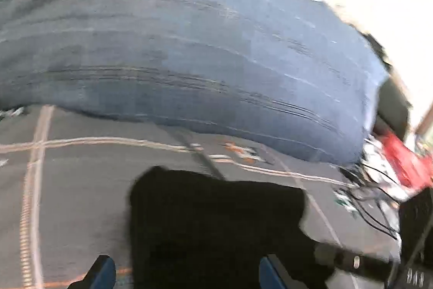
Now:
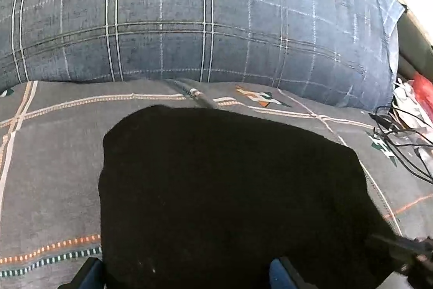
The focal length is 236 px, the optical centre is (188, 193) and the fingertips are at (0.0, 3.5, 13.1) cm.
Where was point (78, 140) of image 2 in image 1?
[103, 183]
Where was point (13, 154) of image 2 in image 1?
[42, 184]
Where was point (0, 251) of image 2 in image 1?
[42, 277]
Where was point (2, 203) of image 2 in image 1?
[37, 231]
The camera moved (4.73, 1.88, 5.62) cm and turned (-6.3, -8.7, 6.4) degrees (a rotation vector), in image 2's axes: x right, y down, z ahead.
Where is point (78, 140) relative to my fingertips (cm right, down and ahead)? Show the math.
In image 1: (103, 183)
Lens distortion: too large to triangulate
Depth by eye ≈ 20.6 cm
Right of the camera ≈ -10.7 cm
Down from the camera ≈ -5.1 cm
From the fingertips = (right, down, depth) - fingertips = (-10.7, -5.1, 20.6) - (0.0, 3.5, 13.1) = (-10.7, -8.6, 7.5) cm
If I closed now, would that point be between the fingertips? no
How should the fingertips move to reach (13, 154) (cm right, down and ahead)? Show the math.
In image 1: (42, 184)
Lens distortion: too large to triangulate
Depth by eye ≈ 18.3 cm
Right of the camera ≈ -17.3 cm
Down from the camera ≈ -3.8 cm
From the fingertips = (right, down, depth) - fingertips = (-17.3, -3.8, 18.3) - (0.0, 3.5, 13.1) = (-17.3, -7.3, 5.2) cm
If I closed now, would that point be between the fingertips? no
